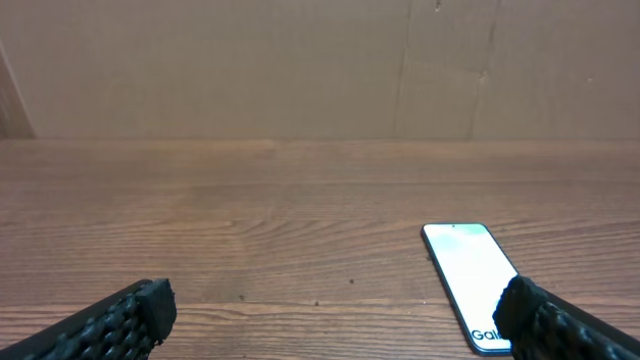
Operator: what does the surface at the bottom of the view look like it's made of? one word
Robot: wood
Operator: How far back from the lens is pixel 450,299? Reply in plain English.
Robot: Roughly 30.1 cm.
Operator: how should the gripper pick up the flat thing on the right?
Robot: gently, by its long edges
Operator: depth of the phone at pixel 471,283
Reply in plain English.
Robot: Its depth is about 30.6 cm.
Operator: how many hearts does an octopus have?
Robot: An octopus has three hearts.
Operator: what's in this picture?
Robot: A flat rectangular object with a pale face and dark edges lies on a brown wood-grain surface between two black gripper fingers, with a plain brown panel behind.
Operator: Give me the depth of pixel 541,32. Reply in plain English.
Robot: It's roughly 53.5 cm from the lens.
